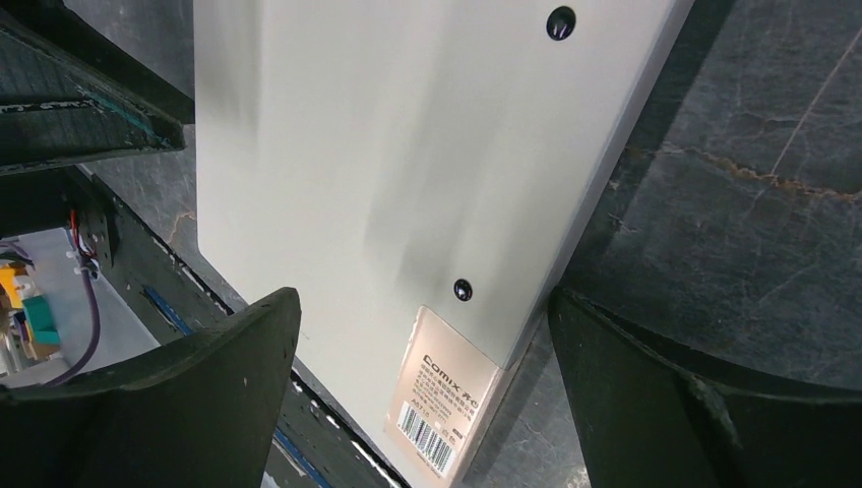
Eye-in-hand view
How far away from the viewer does the barcode label sit in millimetres?
Answer: 193 mm
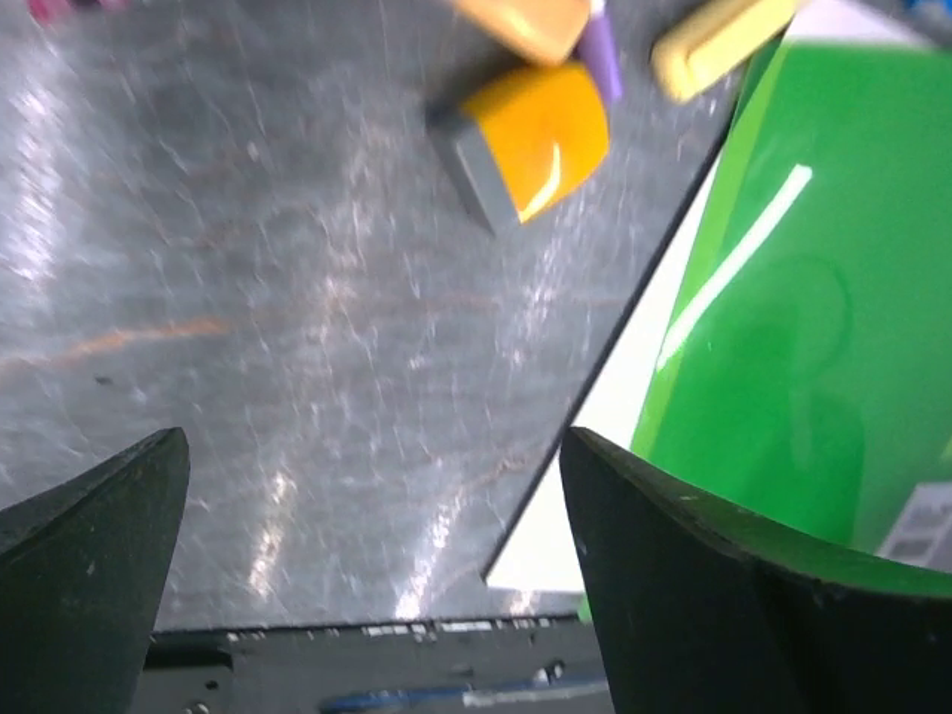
How far away from the viewer does the yellow highlighter @ 522,137 sit in millimetres?
Answer: 208 mm
